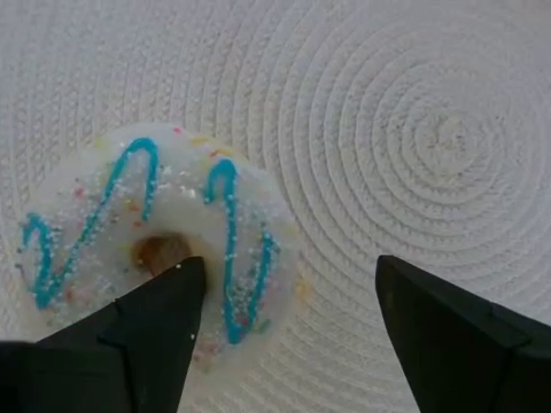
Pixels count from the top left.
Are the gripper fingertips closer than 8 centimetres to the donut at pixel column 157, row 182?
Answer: yes
